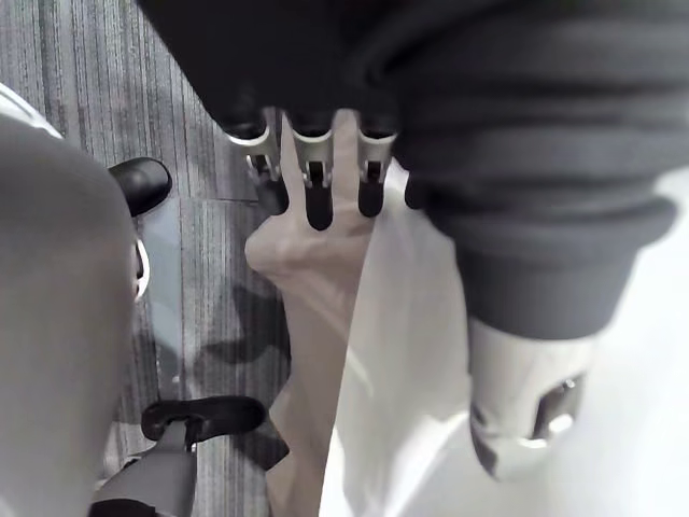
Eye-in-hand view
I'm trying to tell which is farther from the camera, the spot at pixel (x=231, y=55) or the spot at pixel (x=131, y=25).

The spot at pixel (x=131, y=25).

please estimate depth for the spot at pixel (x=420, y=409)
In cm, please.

Approx. 17.6 centimetres.

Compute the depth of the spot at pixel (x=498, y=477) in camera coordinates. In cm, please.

Approx. 8.9 centimetres.

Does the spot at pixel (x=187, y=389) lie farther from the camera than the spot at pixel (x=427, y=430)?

Yes.

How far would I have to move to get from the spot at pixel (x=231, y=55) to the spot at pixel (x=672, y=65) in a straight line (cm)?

Approx. 7.7 centimetres.

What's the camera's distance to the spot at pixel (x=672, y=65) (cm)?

Approx. 4.5 centimetres.

